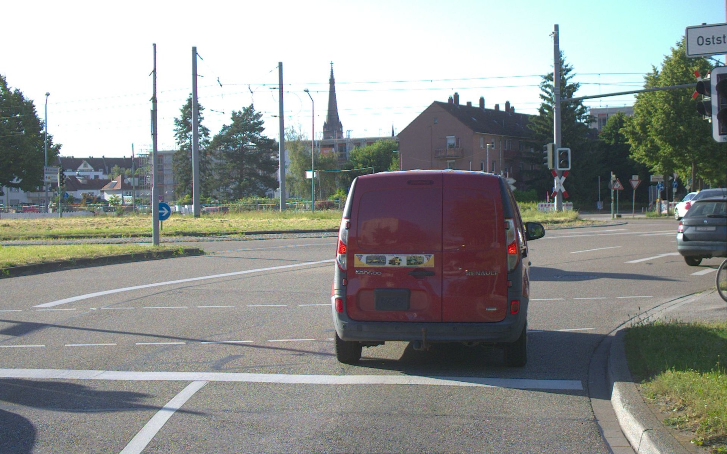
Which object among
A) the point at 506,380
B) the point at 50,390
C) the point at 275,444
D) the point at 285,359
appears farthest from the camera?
the point at 285,359

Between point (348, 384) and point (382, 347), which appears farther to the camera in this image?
point (382, 347)

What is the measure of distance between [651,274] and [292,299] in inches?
318

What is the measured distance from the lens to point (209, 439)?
8.20 m

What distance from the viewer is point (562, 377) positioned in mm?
11088

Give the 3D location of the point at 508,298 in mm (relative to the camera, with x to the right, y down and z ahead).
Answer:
(1230, 634, 10834)

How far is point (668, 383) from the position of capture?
9264 millimetres

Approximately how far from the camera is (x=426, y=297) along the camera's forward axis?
10.9 m

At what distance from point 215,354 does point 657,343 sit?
4.15m

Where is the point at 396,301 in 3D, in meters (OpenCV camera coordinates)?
(0.30, 0.66, 10.89)

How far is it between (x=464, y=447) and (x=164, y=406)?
8.09 ft

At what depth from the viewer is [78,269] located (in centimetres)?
2510

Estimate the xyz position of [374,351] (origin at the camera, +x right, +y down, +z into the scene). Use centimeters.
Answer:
(12, 114, 1155)

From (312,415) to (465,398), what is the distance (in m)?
1.37

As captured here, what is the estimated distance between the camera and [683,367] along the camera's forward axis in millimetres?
10034

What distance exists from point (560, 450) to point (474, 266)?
3.07 meters

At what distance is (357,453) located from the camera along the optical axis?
7.79 metres

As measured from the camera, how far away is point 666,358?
10637mm

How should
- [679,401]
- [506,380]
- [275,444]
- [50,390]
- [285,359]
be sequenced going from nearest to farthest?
[275,444] → [679,401] → [50,390] → [506,380] → [285,359]

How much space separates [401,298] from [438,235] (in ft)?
2.02

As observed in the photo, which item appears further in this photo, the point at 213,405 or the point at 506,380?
the point at 506,380

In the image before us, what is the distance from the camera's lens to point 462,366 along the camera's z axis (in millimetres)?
11725

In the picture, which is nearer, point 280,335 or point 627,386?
point 627,386
